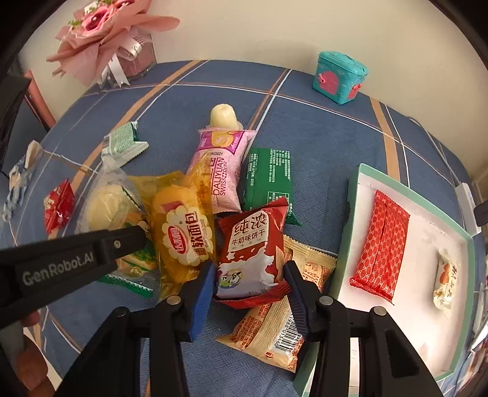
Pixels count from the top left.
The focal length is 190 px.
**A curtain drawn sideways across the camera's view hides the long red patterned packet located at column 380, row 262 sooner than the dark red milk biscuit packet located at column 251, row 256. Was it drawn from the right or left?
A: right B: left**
A

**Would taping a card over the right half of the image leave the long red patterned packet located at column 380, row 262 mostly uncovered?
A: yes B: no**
B

